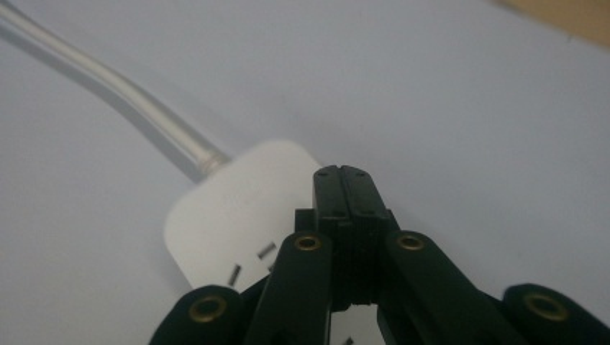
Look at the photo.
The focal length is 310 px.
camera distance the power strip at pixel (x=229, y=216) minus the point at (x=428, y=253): 5.4 cm
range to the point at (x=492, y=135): 17.3 cm
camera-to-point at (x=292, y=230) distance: 11.8 cm
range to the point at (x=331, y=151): 16.8 cm
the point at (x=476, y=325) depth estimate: 4.8 cm
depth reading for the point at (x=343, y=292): 7.8 cm
